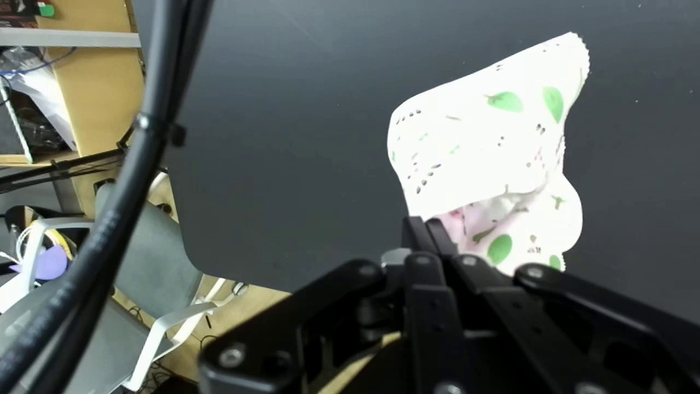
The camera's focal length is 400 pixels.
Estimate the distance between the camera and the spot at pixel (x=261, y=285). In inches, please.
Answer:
30.3
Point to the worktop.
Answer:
(x=284, y=164)
